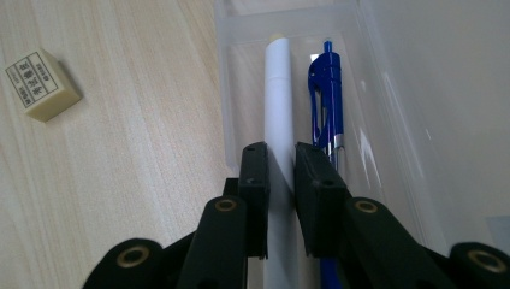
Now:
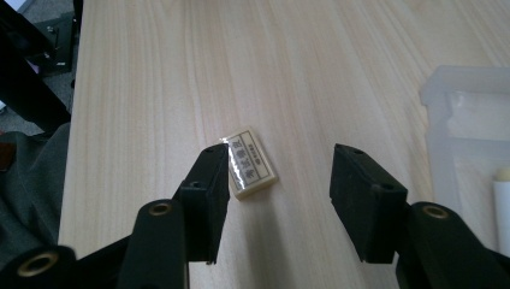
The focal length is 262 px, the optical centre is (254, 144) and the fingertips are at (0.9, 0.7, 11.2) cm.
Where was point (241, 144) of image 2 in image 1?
[29, 65]
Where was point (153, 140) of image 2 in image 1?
out of view
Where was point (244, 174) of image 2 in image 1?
[32, 91]
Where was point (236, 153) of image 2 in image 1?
[23, 74]
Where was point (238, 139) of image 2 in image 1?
[26, 61]
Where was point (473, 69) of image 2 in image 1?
out of view
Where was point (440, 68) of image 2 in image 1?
out of view
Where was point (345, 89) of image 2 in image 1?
[149, 2]
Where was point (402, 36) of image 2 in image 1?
out of view
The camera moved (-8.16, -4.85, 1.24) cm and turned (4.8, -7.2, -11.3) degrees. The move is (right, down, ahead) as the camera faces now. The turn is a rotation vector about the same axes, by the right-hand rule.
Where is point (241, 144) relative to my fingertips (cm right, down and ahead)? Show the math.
Same point in image 1: (29, 65)
Lens distortion: small
Without the rotation = (29, 65) rotated by (-4.8, 7.2, 11.3) degrees = (100, 59)
Disparity in x = 100 - 241 = -141 px
Pixels from centre = 100 - 254 = -154 px
Depth = (focal length * move right - pixels from centre * move ahead) / disparity = (262 * (-8.16) - (-154) * 1.24) / (-141) = (-2137.92 - (-190.96)) / (-141) = -1946.96 / (-141) = 13.8 cm
Right of the camera = (x - centre x) * depth / focal length = (241 - 254) * 13.8 / 262 = -0.7 cm
Down from the camera = (y - centre y) * depth / focal length = (144 - 144) * 13.8 / 262 = 0.0 cm
From the fingertips = (right, down, depth) - fingertips = (-0.7, 0.0, 13.8) - (0.9, 0.7, 11.2) = (-1.6, -0.7, 2.6) cm
If I closed now, would that point be between the fingertips? no
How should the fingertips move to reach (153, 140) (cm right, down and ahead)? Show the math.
Same point in image 1: out of view, so can't triangulate
Depth by eye ~ 15.7 cm
Right of the camera = (x - centre x) * depth / focal length = (153 - 254) * 15.7 / 262 = -6.1 cm
Down from the camera = (y - centre y) * depth / focal length = (140 - 144) * 15.7 / 262 = -0.2 cm
From the fingertips = (right, down, depth) - fingertips = (-6.1, -0.2, 15.7) - (0.9, 0.7, 11.2) = (-7.0, -0.9, 4.5) cm
If I closed now, would that point be between the fingertips? no
